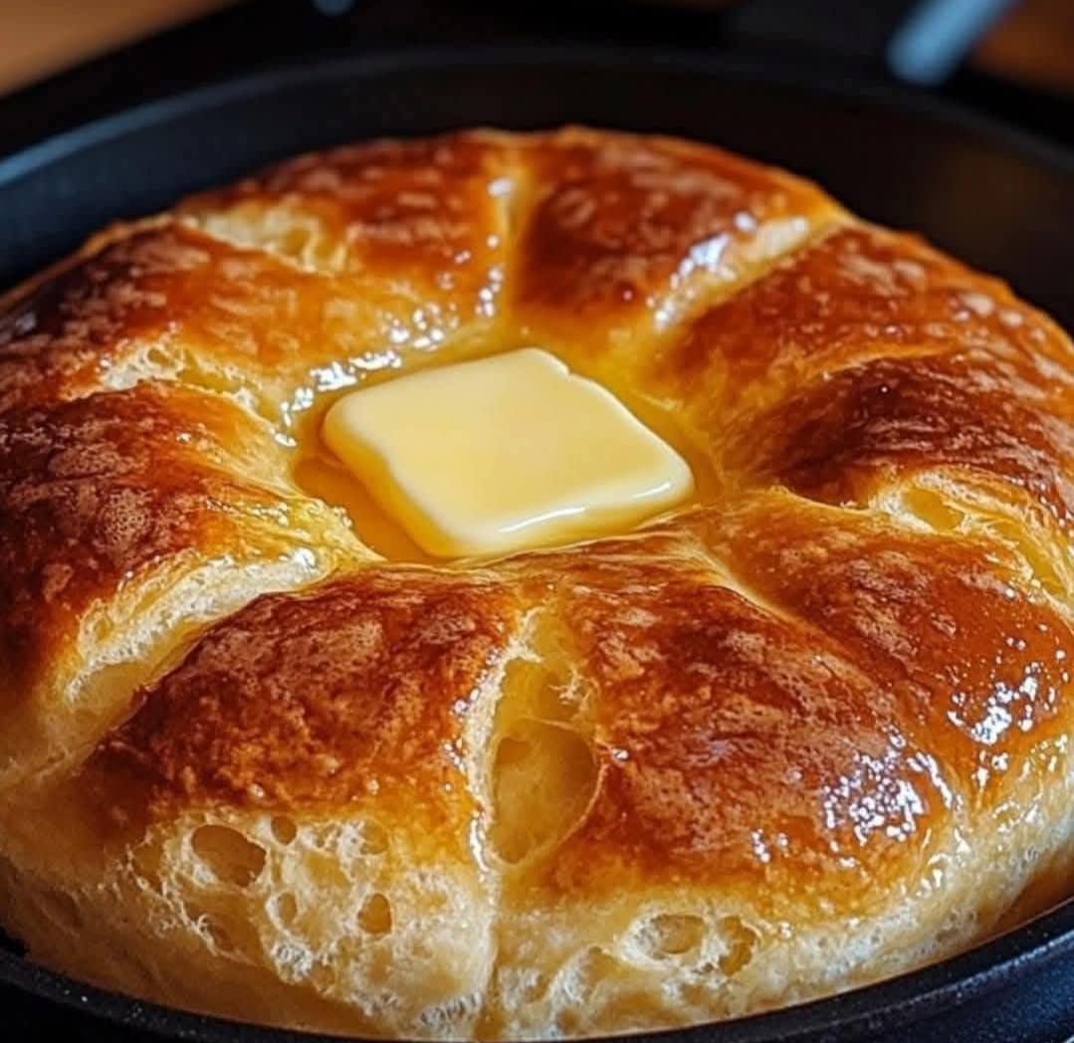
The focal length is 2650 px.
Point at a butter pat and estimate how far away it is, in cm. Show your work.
Pixel: (503, 455)
Edge pixels: (322, 432), (690, 474)
Size in pixels = √((690 - 322)² + (474 - 432)²) = 370 px
Physical size ≈ 6.5 cm
Distance = focal length · physical size / size in pixels = 2650 · 6.5 / 370 = 46.6 cm
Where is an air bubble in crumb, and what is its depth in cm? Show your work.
Pixel: (229, 854)
Edge pixels: (194, 832), (260, 875)
Size in pixels = √((260 - 194)² + (875 - 832)²) = 79 px
Physical size ≈ 1.2 cm
Distance = focal length · physical size / size in pixels = 2650 · 1.2 / 79 = 40.3 cm
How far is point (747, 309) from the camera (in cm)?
50.4
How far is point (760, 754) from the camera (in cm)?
39.6
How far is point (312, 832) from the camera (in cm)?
39.3
